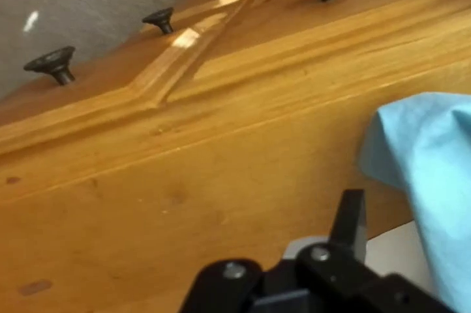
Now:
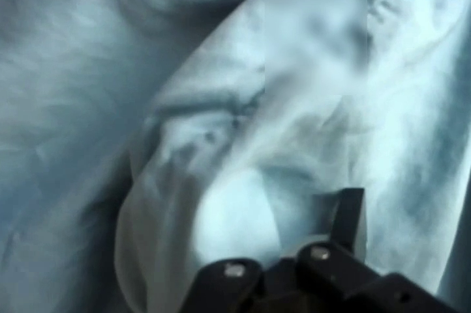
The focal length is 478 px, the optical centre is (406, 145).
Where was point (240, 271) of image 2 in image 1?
on the gripper
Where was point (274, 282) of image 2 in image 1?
on the gripper
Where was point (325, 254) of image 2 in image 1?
on the gripper
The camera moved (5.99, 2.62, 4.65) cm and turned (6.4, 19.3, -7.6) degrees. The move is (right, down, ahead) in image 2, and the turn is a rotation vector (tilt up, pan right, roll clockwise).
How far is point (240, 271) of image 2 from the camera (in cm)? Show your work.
Match in image 1: it moves with the camera, so can't triangulate
Depth by eye: about 10.7 cm
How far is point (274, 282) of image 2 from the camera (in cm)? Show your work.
Match in image 1: it moves with the camera, so can't triangulate
Depth by eye: about 11.3 cm
